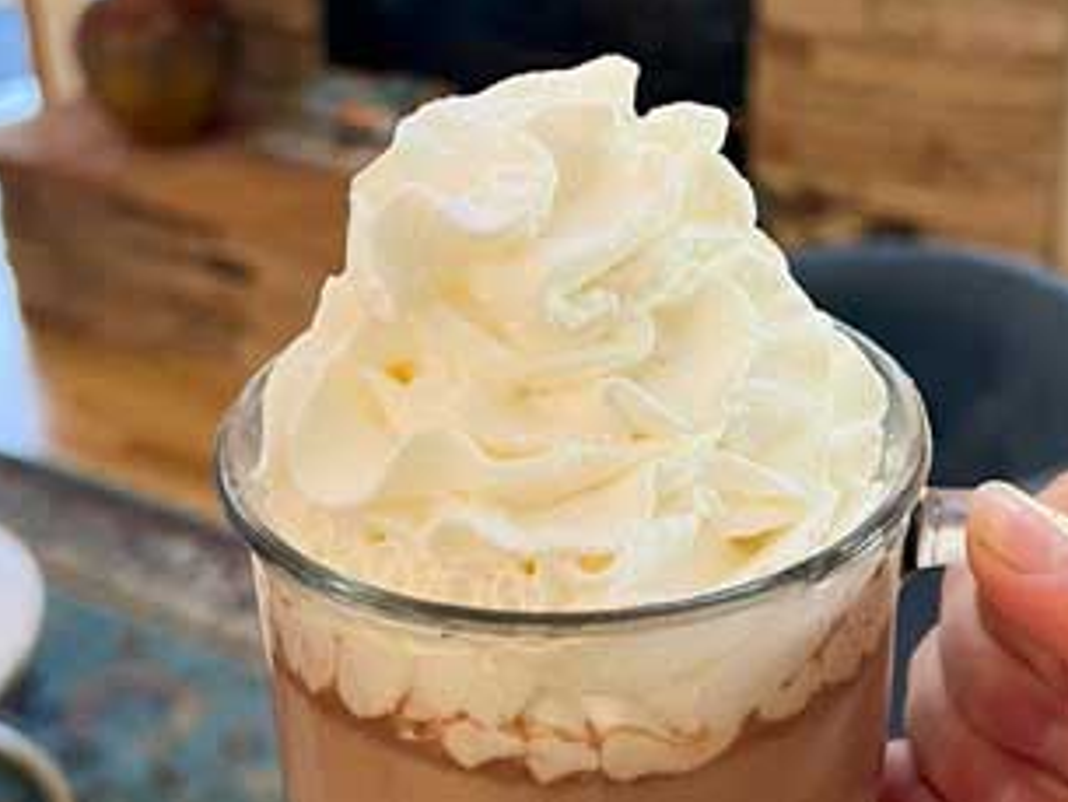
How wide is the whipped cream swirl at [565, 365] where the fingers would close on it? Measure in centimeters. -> Somewhere near 7.7 centimeters.
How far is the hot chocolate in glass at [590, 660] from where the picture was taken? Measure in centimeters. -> The hot chocolate in glass at [590, 660] sits about 36.1 centimeters away.
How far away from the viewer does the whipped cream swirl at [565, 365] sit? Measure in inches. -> Looks like 14.8 inches.
